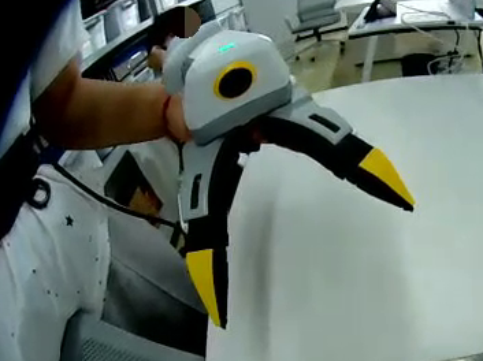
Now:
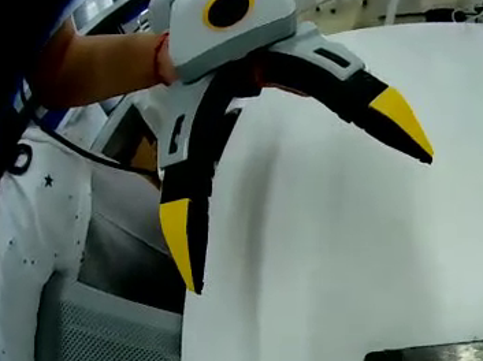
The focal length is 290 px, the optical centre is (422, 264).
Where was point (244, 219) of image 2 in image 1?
[251, 262]
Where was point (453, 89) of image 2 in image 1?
[433, 139]
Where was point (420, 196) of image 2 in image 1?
[412, 237]
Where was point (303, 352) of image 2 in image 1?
out of view
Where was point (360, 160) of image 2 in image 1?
[356, 208]
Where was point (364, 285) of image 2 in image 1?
[368, 316]
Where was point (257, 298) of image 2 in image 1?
[270, 333]
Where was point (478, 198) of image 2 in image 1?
[462, 236]
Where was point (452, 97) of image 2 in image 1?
[433, 147]
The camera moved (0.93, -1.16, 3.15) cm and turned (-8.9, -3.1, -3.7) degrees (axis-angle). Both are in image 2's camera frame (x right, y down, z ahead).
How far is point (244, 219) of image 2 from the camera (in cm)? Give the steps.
Same point in image 1: (251, 262)
Lens distortion: too large to triangulate
Depth ≈ 23.5 cm
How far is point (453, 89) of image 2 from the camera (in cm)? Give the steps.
Same point in image 1: (433, 139)
Lens distortion: too large to triangulate
Depth ≈ 28.6 cm
